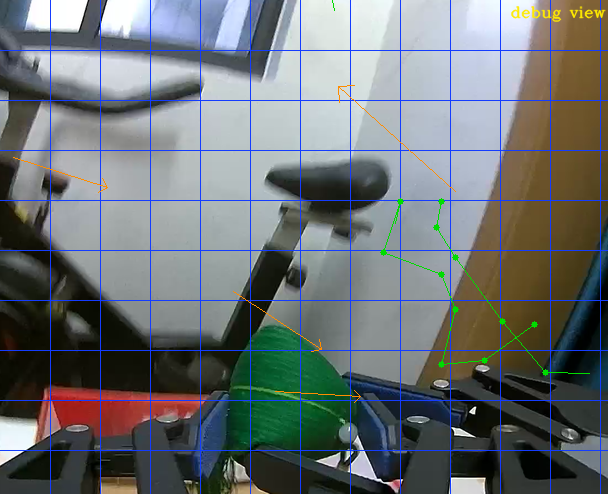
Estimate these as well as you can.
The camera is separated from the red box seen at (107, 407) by 32 centimeters.
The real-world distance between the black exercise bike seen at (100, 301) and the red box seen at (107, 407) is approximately 48 centimeters.
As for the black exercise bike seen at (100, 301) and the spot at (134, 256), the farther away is the spot at (134, 256).
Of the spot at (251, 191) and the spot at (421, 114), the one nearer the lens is the spot at (421, 114).
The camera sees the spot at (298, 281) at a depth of 87 centimeters.
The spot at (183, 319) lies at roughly 111 centimeters from the camera.
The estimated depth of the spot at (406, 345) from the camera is 79 centimeters.
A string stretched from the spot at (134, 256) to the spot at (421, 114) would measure 78 centimeters.
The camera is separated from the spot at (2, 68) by 42 centimeters.
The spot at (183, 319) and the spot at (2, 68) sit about 84 centimeters from each other.
